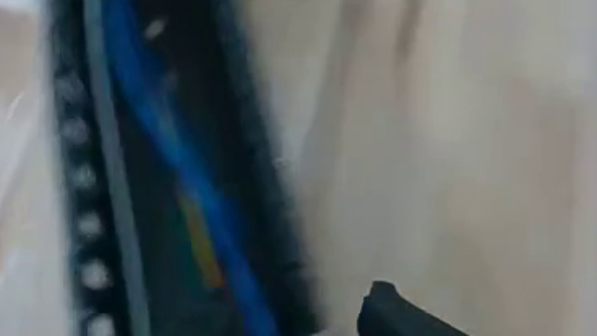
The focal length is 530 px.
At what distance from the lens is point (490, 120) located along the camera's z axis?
0.181 metres

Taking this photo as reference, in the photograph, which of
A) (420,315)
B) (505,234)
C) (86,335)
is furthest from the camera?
(505,234)

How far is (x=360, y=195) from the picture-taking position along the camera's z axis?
0.544 ft

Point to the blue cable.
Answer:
(197, 200)

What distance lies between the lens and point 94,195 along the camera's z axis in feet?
0.509

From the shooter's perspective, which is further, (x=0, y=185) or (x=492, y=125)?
(x=492, y=125)

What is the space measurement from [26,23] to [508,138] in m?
0.168

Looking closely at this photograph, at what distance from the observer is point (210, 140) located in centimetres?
16.6

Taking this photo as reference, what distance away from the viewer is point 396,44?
19.1cm

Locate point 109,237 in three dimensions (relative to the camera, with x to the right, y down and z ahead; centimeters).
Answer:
(-5.6, 2.1, 15.0)

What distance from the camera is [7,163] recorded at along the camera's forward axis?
15.9cm

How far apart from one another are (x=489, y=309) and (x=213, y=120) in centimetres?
10.1

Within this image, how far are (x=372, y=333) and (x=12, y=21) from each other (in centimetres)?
16.4

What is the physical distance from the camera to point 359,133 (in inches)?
6.88

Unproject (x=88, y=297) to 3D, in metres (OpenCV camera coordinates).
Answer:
(-0.061, 0.037, 0.143)

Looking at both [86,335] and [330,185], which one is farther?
[330,185]

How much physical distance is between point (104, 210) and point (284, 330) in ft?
0.212

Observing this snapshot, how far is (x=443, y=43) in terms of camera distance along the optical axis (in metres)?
0.193
